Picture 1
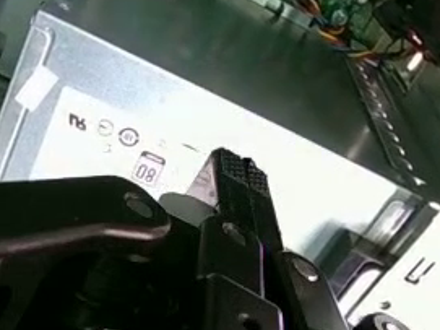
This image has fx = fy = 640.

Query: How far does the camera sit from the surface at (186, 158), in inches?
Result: Approximately 8.4 inches
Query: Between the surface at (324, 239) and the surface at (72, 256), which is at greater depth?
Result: The surface at (324, 239)
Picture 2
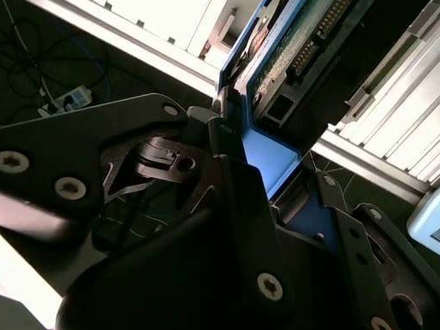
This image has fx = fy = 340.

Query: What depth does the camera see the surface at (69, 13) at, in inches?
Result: Approximately 14.9 inches
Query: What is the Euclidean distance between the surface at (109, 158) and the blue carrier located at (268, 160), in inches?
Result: Approximately 2.6 inches
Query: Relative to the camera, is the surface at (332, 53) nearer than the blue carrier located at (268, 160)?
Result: Yes
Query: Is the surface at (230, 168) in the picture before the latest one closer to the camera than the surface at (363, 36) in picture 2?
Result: No
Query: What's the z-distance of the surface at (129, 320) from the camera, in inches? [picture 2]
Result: Approximately 2.3 inches
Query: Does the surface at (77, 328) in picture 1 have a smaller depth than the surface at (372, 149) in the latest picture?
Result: Yes
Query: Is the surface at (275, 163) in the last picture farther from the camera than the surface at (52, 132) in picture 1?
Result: No
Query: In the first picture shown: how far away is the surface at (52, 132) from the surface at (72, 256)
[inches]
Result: Approximately 4.6 inches
